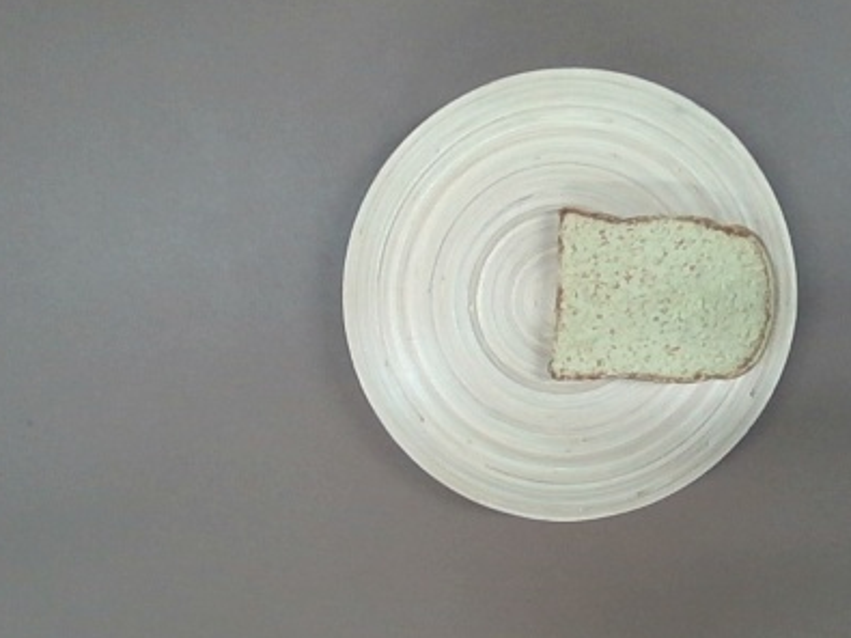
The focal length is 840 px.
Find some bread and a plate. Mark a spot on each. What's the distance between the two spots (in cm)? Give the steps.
Bread: at (664, 298), depth ~ 55.7 cm
Plate: at (449, 296), depth ~ 58.8 cm
Difference across the image ~ 14.5 cm
Depth difference = 58.8 - 55.7 = 3.1 cm
Total distance = sqrt(difference across the image**2 + depth difference**2) = sqrt(14.5**2 + 3.1**2) = 14.8 cm
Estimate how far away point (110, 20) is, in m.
0.57
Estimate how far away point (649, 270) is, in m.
0.56
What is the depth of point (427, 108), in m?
0.58
